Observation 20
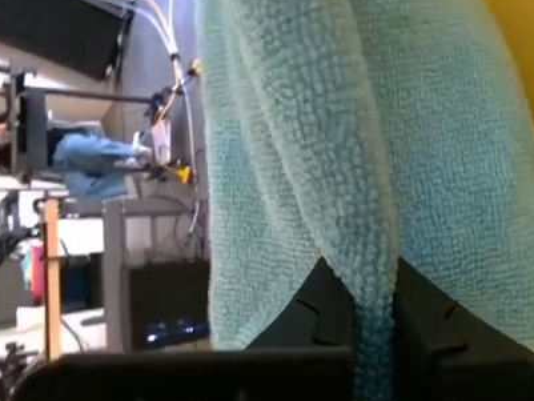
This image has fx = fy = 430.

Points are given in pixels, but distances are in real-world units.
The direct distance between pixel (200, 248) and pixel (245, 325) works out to 2.6 metres.
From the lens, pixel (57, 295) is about 2.4 metres away.
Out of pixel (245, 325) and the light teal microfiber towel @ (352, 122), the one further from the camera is pixel (245, 325).
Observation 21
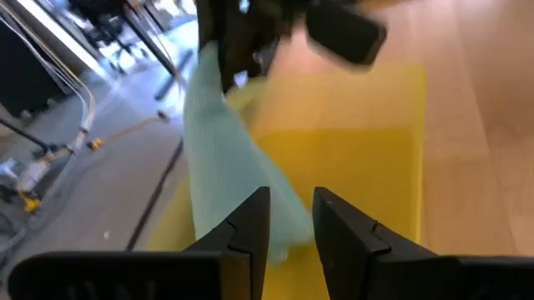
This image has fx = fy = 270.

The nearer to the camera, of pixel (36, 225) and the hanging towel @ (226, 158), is the hanging towel @ (226, 158).
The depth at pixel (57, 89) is 3.6 metres.
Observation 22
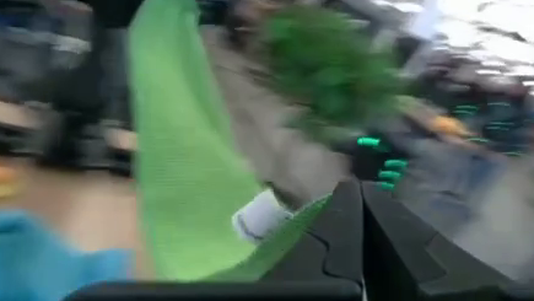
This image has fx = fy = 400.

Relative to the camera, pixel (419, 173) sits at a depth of 3.7 metres.
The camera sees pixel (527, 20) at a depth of 3.6 metres.
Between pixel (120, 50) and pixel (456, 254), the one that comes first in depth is pixel (456, 254).
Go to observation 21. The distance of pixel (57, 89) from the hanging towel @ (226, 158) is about 4.5 metres.
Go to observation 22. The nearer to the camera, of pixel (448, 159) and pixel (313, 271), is pixel (313, 271).
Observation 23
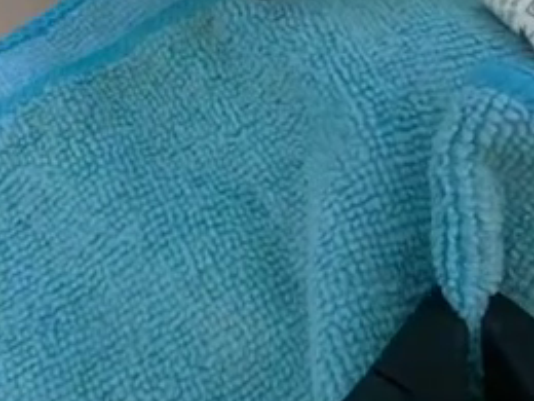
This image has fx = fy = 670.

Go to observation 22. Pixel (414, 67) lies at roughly 4.3 metres from the camera.
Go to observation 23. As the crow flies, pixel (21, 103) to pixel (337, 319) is 0.1 metres.
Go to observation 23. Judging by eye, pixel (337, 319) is 0.1 metres from the camera.
